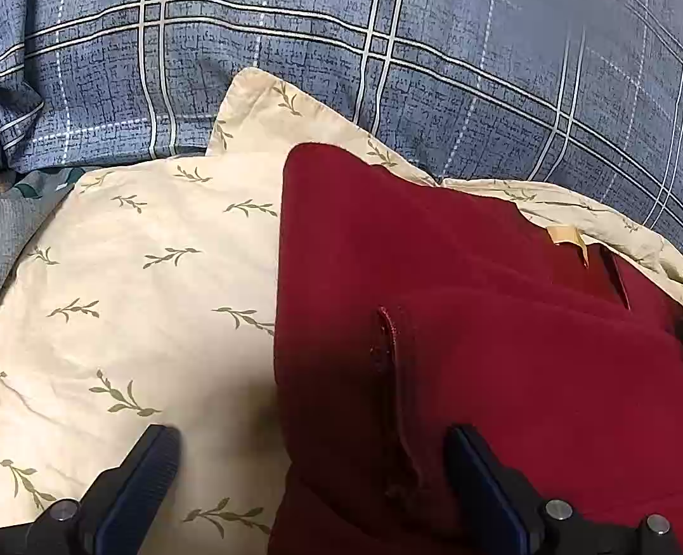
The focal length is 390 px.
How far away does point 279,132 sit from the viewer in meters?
0.25

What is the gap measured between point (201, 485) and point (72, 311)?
101mm

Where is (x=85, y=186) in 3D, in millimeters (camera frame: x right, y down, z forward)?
(-171, -68, 220)

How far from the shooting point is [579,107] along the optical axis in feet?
0.83

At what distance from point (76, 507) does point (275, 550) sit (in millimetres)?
66

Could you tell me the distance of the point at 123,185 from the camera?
22.1 cm

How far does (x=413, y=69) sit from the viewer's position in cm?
24.4

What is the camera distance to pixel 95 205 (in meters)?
0.20

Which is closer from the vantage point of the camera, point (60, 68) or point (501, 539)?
point (501, 539)

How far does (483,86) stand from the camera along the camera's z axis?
0.824 ft

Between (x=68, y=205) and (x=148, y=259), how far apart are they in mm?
88

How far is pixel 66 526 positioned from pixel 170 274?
0.14m

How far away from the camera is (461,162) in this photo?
29.0 centimetres

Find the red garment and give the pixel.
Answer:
(520, 391)

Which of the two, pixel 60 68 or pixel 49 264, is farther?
pixel 60 68

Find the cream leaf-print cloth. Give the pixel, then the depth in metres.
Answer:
(127, 314), 0.154 metres

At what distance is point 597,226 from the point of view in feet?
1.00

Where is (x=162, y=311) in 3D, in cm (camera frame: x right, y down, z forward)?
(-7.9, 1.4, 16.0)

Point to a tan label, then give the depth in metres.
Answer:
(568,238), 0.278 metres

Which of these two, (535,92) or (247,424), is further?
(535,92)

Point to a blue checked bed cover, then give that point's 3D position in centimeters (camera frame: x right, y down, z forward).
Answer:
(394,35), at (3.9, -16.8, 23.2)
